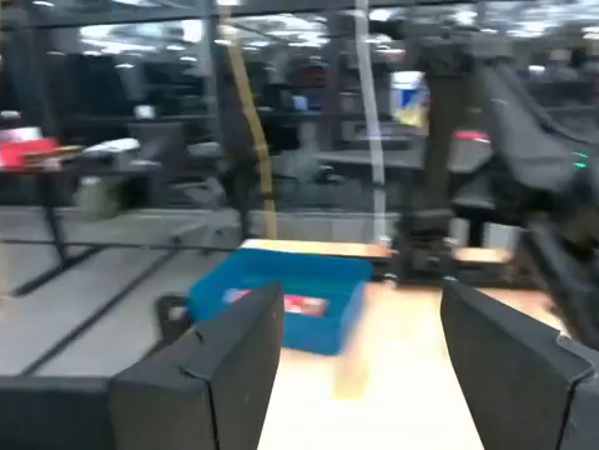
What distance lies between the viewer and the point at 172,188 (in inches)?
125.23

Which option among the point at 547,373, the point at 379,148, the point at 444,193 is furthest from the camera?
the point at 379,148

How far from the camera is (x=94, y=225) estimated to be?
3.69 meters

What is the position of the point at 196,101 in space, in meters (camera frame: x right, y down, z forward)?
(-0.932, -1.119, 3.747)

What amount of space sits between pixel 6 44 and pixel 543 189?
4640 mm

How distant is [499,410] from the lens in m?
0.07

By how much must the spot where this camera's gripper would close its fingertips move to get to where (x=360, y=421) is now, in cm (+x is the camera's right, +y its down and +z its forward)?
(5.3, 20.6, 34.8)

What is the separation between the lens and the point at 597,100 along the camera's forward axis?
3.01 meters

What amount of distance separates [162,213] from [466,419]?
12.329 feet

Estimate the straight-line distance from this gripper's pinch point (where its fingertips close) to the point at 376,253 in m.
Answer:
0.75

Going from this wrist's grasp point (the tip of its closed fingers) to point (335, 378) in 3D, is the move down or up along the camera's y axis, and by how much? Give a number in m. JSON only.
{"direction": "down", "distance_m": 0.181}

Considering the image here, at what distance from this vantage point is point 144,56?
12.070 feet

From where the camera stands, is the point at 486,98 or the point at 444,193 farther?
the point at 444,193

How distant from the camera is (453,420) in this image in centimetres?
44.7

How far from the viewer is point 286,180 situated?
3785 millimetres

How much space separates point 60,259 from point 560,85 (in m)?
3.96

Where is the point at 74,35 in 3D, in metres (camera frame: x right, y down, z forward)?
(-1.983, -1.669, 3.678)

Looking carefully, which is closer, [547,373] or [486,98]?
[547,373]

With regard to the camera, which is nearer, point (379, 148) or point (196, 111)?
point (379, 148)

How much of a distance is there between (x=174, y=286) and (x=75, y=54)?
8.429ft

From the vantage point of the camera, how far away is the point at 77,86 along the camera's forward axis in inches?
150.40

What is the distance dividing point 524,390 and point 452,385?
1.606ft

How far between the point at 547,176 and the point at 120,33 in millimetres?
4071

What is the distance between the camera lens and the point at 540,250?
1.123 feet

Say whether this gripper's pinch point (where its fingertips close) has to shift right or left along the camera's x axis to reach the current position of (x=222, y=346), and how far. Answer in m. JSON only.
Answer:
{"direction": "left", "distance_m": 0.030}

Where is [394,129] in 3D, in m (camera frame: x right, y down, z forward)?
(0.316, -0.315, 1.318)

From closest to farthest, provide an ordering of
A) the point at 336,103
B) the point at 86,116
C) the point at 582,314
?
the point at 582,314 → the point at 336,103 → the point at 86,116
